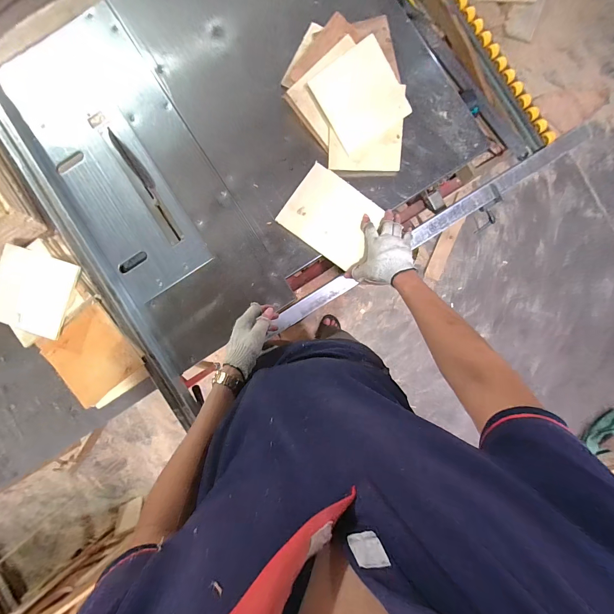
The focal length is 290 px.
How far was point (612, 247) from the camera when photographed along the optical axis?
1.28 m

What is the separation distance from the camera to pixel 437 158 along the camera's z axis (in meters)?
0.66

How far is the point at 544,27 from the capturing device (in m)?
1.30

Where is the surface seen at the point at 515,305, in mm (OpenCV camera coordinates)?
(945, -6, 1308)

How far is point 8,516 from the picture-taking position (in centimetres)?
135.5

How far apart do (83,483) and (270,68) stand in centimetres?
179.6

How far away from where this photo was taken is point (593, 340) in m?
1.26

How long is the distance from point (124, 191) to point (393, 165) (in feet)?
2.05

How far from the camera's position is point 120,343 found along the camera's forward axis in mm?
628

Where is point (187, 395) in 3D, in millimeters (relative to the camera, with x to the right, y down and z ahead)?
(-280, 208, 677)

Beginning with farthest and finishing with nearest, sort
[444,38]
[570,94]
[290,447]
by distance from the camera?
[570,94] → [444,38] → [290,447]

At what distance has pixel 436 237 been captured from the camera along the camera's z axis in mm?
1330

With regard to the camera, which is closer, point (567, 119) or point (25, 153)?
point (25, 153)

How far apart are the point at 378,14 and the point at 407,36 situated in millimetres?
82

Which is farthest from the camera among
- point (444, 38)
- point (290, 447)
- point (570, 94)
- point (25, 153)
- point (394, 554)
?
point (570, 94)

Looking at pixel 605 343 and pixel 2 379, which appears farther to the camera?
pixel 605 343

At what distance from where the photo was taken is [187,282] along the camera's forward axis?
2.235 feet

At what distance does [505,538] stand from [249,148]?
2.461 ft

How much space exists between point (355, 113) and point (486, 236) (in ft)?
3.26

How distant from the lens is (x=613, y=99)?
4.284ft

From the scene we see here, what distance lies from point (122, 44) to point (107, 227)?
420 millimetres

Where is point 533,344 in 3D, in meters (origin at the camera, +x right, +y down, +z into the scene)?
(1.012, 0.166, 1.286)
